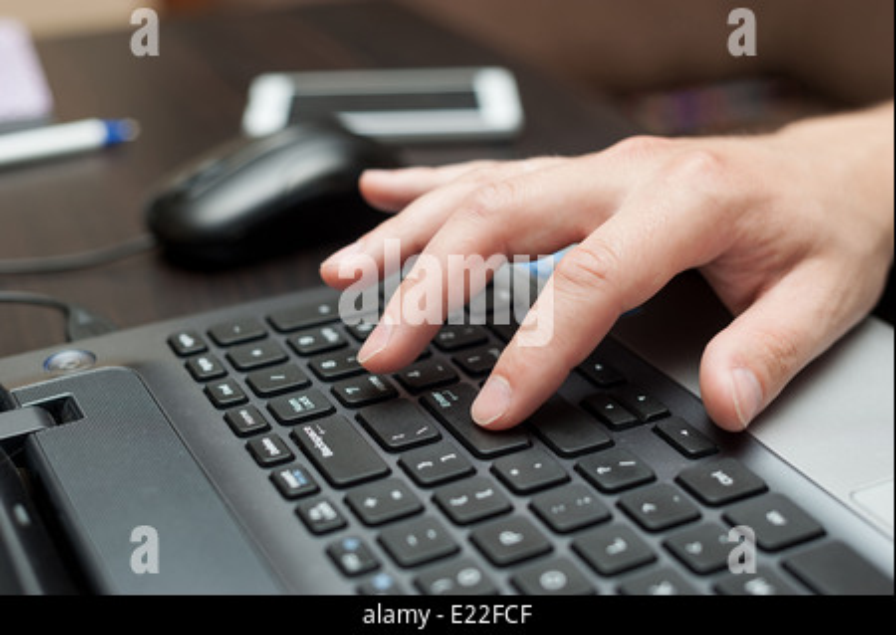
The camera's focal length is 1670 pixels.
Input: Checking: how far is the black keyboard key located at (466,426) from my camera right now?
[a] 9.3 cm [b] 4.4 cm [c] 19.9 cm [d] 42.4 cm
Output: d
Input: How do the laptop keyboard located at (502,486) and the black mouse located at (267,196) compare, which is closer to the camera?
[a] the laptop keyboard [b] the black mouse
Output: a
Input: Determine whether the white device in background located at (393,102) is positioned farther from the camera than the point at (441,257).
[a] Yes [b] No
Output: a
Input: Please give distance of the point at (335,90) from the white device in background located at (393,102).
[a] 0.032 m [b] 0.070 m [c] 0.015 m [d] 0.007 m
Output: a
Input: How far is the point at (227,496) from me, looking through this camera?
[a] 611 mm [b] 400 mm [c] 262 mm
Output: b
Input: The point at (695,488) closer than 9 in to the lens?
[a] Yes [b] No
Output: b
